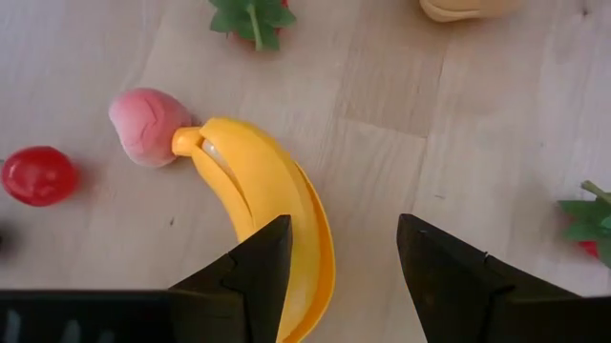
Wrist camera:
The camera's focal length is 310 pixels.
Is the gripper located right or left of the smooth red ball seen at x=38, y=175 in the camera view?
right

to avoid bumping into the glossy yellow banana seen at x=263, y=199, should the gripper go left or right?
right

